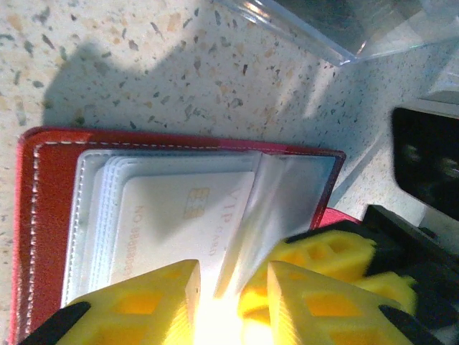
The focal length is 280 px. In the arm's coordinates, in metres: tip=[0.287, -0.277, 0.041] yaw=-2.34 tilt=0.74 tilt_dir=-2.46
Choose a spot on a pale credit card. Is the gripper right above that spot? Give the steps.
Pale credit card: at (176, 218)
Where the gripper would land: (198, 242)
Offset right in the image ~ -0.008 m
Offset up in the image ~ 0.017 m
Image right, in the arm's axes = (cos(yaw), sin(yaw)) = (cos(-2.34), sin(-2.34)) = (-0.696, -0.718)
Image up, in the arm's axes = (-sin(yaw), cos(yaw)) = (0.718, -0.696)
Move = offset right * image right + offset up * image up = -0.008 * (-0.696, -0.718) + 0.017 * (0.718, -0.696) = (0.018, -0.006) m
Target = tip + move = (0.287, -0.277) + (0.018, -0.006) = (0.305, -0.283) m
Distance to move = sqrt(0.018**2 + (-0.006)**2) = 0.019 m
Lined up (within 0.02 m)? 0.019 < 0.02, so yes
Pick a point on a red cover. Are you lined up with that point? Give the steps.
Red cover: at (48, 151)
Where the gripper would land: (198, 242)
Offset right in the image ~ -0.035 m
Offset up in the image ~ 0.049 m
Image right, in the arm's axes = (cos(yaw), sin(yaw)) = (cos(-2.34), sin(-2.34)) = (-0.696, -0.718)
Image up, in the arm's axes = (-sin(yaw), cos(yaw)) = (0.718, -0.696)
Move = offset right * image right + offset up * image up = -0.035 * (-0.696, -0.718) + 0.049 * (0.718, -0.696) = (0.060, -0.009) m
Target = tip + move = (0.287, -0.277) + (0.060, -0.009) = (0.347, -0.286) m
Distance to move = sqrt(0.060**2 + (-0.009)**2) = 0.061 m
Lined up (within 0.02 m)? 0.061 >= 0.02, so no
